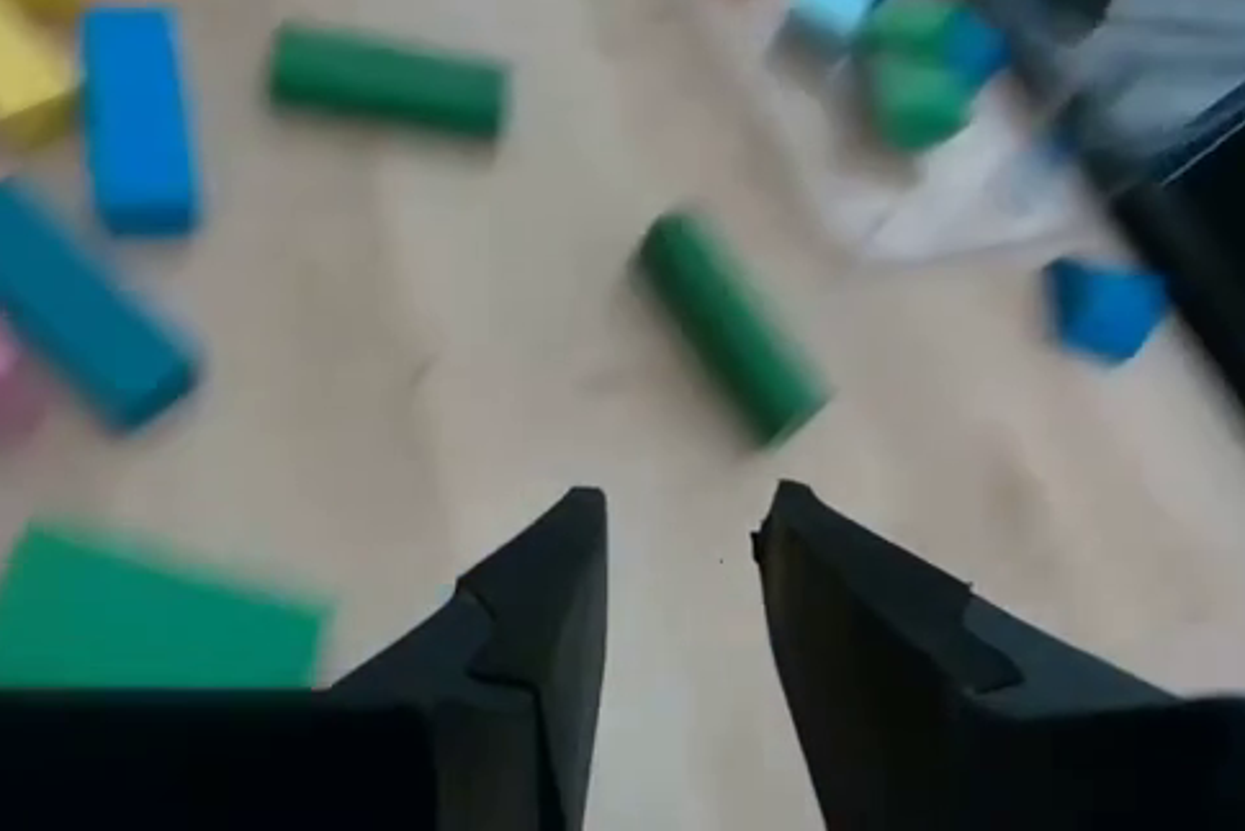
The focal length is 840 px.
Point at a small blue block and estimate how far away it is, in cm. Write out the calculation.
Location: (1104, 302)
Edge pixels: (1047, 302), (1155, 323)
Size in the image = sqrt((1155 - 1047)**2 + (323 - 302)**2) = 110 px
Real size ~ 3.9 cm
Depth = focal length * real size / size in the image = 840 * 3.9 / 110 = 29.8 cm
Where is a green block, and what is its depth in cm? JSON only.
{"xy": [111, 621], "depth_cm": 15.1}
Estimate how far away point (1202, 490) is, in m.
0.29
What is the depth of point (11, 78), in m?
0.22
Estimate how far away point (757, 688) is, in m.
0.21
